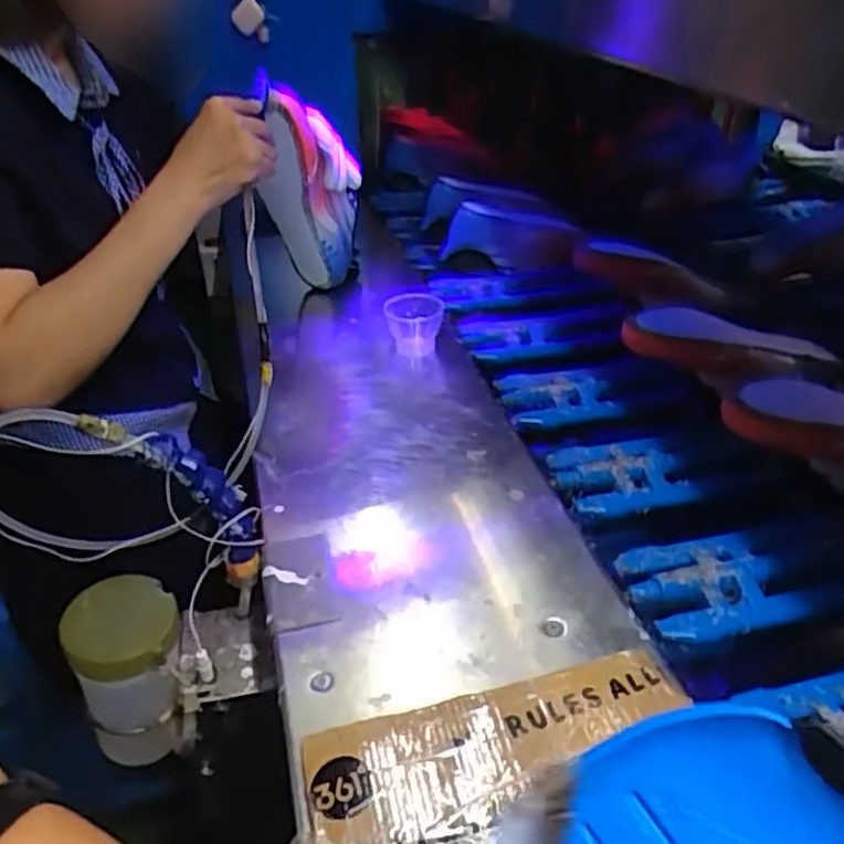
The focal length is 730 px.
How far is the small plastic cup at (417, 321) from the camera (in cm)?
79.3
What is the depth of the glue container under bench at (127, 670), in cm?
52.1
